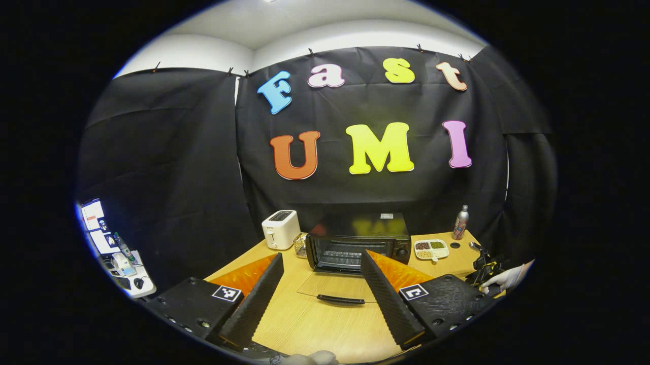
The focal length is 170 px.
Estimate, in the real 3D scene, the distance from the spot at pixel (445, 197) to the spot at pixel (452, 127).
17.0 inches.

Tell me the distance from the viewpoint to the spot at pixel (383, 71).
25.6 inches.

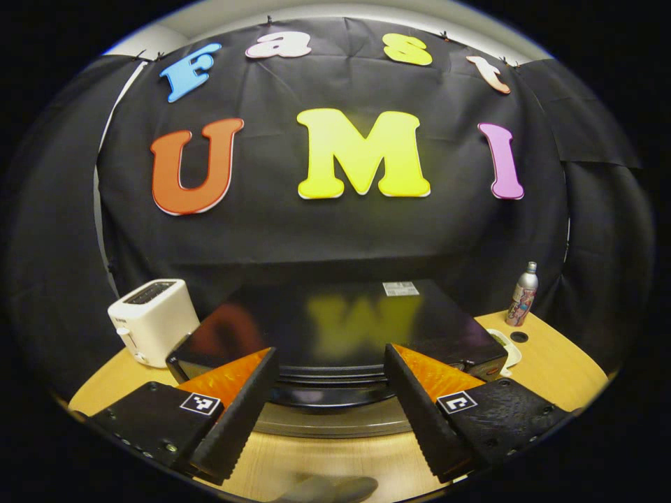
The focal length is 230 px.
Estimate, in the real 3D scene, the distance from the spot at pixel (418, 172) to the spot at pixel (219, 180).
20.0 inches.

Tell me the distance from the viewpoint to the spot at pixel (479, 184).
20.5 inches.

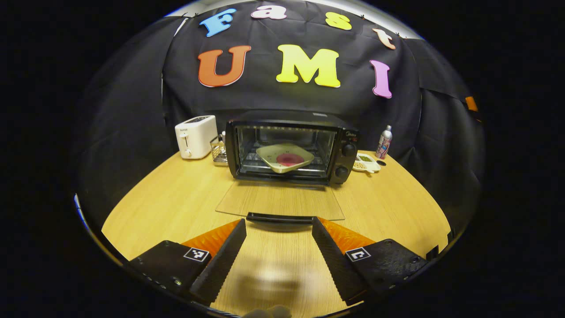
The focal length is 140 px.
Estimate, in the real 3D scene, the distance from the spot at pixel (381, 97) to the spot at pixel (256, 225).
36.3 inches.

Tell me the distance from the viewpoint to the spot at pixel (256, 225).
10.4 inches.

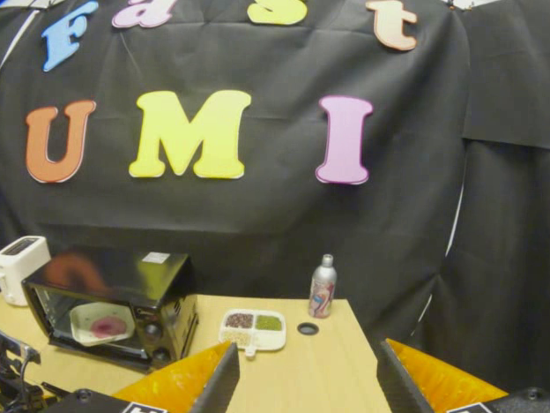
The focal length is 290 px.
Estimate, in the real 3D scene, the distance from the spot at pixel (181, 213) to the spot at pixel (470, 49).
50.1 inches.

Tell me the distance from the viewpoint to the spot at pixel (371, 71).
30.8 inches.

